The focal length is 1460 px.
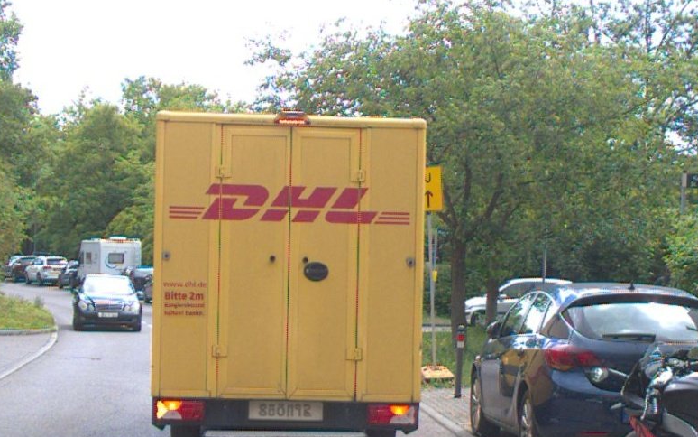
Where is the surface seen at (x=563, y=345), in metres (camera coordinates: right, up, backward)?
(1.67, -0.95, -11.35)

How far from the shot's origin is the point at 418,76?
78.6 feet

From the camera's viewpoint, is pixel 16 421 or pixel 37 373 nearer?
pixel 16 421

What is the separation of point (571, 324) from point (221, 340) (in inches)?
110

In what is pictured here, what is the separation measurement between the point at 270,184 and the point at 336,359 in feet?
4.42

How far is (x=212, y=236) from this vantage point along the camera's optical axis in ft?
35.7

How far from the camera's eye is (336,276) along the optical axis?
1092 centimetres

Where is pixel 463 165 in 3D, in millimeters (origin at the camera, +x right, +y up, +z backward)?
(1940, 845, -24730)

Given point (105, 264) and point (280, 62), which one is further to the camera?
point (105, 264)

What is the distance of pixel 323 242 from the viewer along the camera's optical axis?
10915 millimetres

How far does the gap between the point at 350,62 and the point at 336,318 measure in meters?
14.0

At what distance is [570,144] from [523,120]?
0.98 m

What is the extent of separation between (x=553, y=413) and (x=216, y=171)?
123 inches

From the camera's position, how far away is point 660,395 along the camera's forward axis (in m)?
9.06

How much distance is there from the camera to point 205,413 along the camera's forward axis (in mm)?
10907

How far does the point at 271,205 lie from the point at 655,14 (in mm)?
40959

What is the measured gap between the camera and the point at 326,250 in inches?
432

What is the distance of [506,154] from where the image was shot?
2273 centimetres

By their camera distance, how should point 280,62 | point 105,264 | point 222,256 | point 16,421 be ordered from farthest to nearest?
point 105,264 → point 280,62 → point 16,421 → point 222,256

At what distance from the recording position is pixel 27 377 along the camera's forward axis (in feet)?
71.0

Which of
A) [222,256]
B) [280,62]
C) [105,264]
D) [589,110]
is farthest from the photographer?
[105,264]

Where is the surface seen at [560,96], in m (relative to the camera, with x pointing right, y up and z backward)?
(3.46, 1.90, -23.97)

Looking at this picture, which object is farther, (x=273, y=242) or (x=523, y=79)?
(x=523, y=79)
